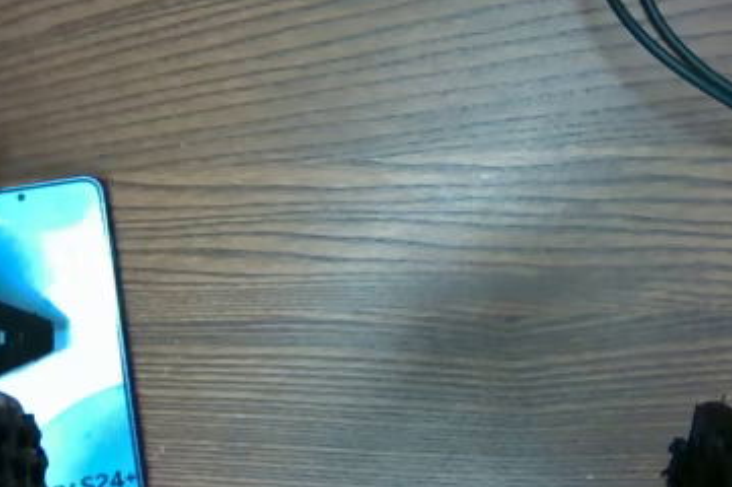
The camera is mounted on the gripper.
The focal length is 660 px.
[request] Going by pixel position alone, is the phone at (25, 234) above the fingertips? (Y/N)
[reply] Y
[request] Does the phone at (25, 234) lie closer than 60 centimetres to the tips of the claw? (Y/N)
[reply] Y
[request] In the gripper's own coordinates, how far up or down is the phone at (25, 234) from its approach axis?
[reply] 7.8 centimetres down
